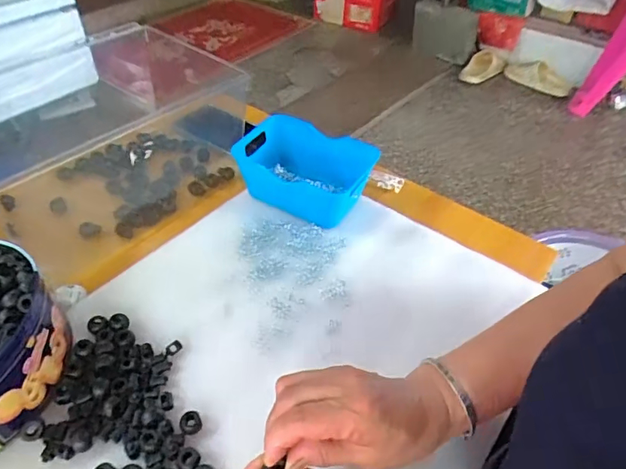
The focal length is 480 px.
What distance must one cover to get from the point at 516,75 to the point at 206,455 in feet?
6.223

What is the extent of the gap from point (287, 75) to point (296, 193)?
0.993 meters

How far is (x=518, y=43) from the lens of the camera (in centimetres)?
188.7

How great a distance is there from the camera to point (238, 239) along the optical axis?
52.5cm

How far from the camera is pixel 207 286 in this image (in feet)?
1.573

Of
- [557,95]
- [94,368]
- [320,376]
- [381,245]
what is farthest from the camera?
[557,95]

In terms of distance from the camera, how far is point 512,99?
69.58 inches

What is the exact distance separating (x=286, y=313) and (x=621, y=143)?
5.403 ft

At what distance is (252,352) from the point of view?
43.6 cm

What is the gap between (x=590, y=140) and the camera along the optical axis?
5.411 ft

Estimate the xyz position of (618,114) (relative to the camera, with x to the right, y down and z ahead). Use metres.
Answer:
(1.105, -0.434, 1.729)

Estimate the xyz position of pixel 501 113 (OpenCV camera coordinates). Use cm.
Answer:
(66.8, -43.1, 169.6)

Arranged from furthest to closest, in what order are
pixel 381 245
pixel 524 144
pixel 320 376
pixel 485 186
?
1. pixel 524 144
2. pixel 485 186
3. pixel 381 245
4. pixel 320 376

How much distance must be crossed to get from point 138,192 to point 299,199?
206 mm

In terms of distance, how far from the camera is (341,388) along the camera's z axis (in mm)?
314

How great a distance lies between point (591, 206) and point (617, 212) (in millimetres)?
76

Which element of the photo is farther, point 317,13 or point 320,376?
point 317,13

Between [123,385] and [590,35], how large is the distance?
199.5 centimetres

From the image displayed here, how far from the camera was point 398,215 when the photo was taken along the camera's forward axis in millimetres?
585

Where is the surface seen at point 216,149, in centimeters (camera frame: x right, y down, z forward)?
(-13.0, -11.5, 64.6)

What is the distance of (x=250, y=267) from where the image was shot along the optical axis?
502mm

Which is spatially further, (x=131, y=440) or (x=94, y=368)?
(x=94, y=368)

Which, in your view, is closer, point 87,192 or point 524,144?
point 87,192
